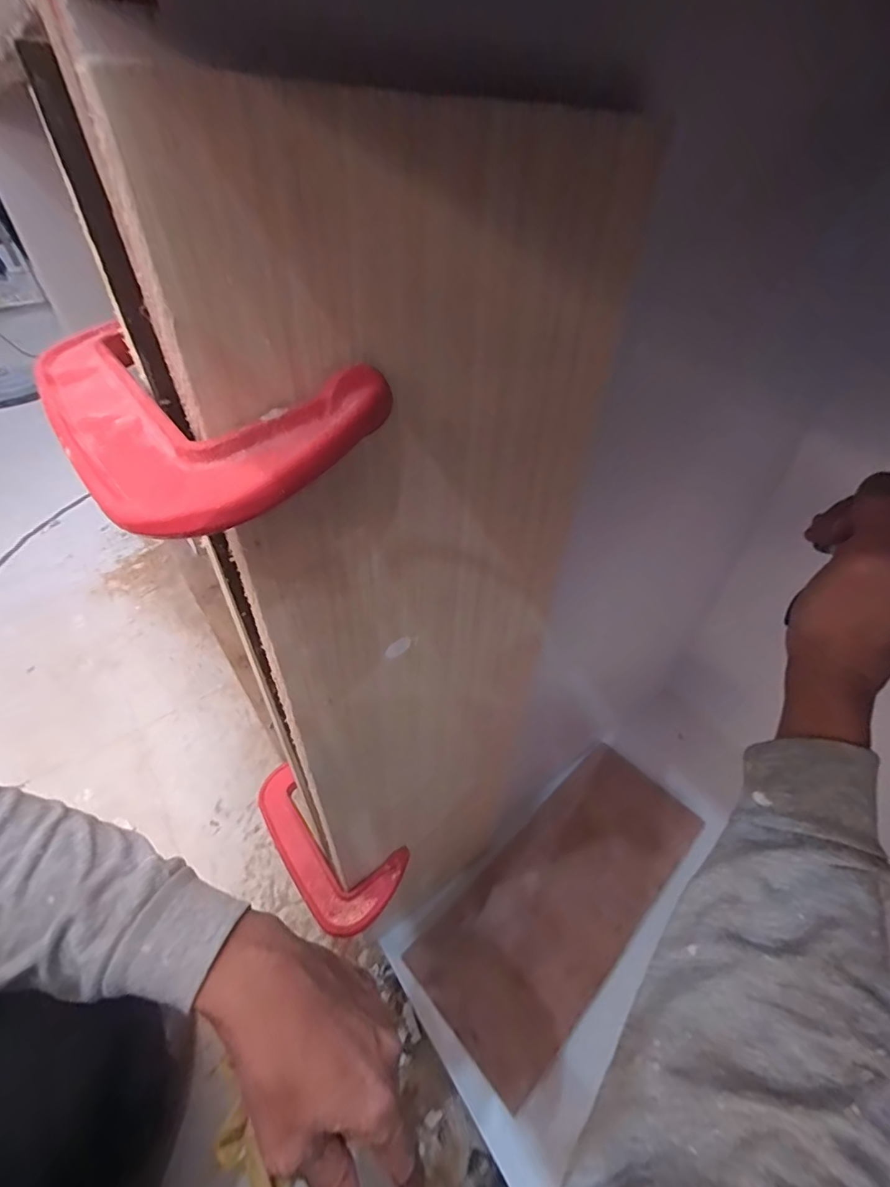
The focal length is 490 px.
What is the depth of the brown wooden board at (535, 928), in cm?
60.0
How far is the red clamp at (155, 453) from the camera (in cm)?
16.7
